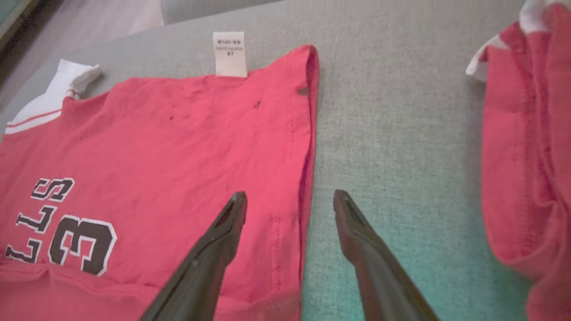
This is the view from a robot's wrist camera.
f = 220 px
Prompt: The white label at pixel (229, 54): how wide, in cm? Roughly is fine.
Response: That'd be about 3cm.

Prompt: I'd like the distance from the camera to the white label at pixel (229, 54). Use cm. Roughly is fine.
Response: It's about 18cm away.

